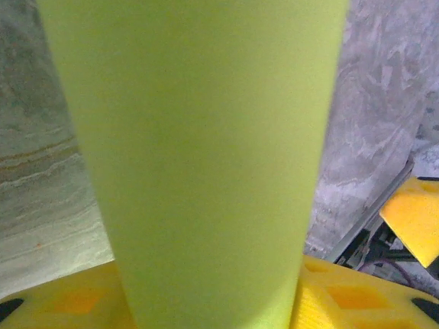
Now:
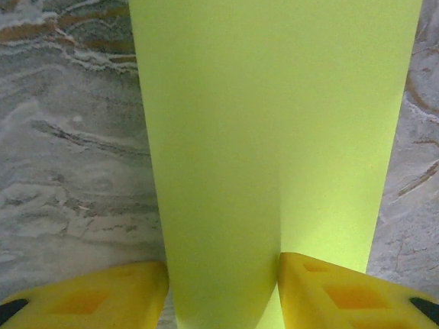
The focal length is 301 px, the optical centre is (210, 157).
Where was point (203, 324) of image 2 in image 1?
out of view
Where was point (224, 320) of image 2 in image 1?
out of view
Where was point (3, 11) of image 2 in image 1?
out of view
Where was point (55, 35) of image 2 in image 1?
out of view
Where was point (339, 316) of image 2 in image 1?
on the gripper
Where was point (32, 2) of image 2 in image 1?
out of view
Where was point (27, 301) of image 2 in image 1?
on the gripper
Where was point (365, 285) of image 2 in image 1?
on the gripper
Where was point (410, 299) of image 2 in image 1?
on the gripper
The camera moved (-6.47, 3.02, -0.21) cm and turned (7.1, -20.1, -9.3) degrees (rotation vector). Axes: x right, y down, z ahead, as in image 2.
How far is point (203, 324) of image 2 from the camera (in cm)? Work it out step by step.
In image 1: out of view, so can't triangulate
Depth ≈ 9.5 cm
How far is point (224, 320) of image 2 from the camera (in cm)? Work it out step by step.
In image 1: out of view, so can't triangulate
Depth ≈ 9.6 cm
